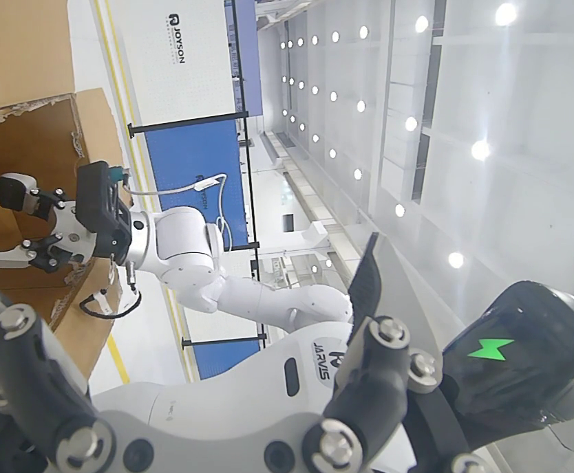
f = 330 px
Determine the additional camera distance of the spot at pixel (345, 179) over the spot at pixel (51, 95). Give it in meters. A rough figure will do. 8.5 m
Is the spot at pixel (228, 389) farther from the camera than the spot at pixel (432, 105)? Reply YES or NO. NO
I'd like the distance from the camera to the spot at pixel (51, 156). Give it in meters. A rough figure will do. 0.4 m
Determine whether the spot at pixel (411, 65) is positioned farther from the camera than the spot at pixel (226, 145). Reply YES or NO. YES
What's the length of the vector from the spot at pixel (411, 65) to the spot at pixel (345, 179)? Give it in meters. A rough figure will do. 3.0 m
